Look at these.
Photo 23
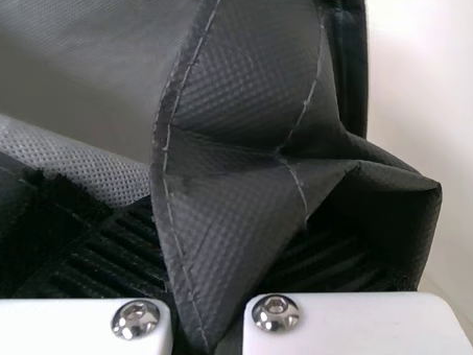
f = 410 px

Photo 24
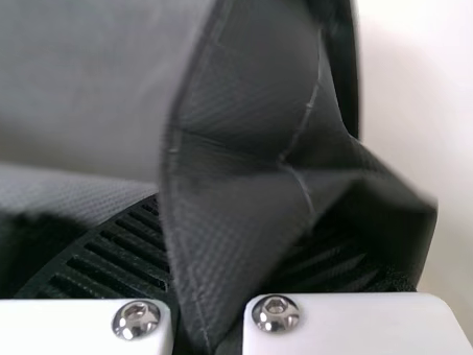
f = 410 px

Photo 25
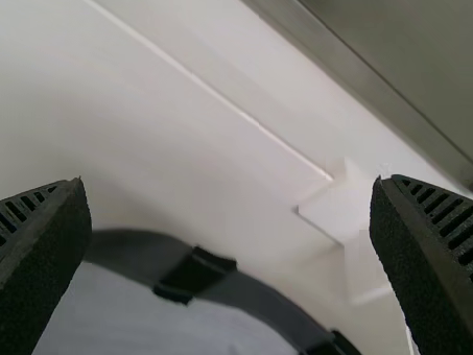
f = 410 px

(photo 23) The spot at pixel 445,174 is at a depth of thirty-one centimetres.
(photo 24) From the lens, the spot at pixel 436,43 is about twenty-eight centimetres away.
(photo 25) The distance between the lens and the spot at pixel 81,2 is twenty-eight centimetres.
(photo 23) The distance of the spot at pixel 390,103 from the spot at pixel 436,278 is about seventeen centimetres.
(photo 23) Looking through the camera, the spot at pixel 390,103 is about thirty-three centimetres away.
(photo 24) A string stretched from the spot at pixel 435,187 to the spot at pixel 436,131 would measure five centimetres.
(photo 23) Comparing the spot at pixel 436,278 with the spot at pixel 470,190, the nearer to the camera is the spot at pixel 470,190.
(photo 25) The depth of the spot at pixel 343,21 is thirty-nine centimetres.
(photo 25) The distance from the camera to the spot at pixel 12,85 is thirty-four centimetres.
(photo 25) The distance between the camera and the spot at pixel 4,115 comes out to thirty-six centimetres.
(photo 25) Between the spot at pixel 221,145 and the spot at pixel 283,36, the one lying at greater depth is the spot at pixel 283,36.
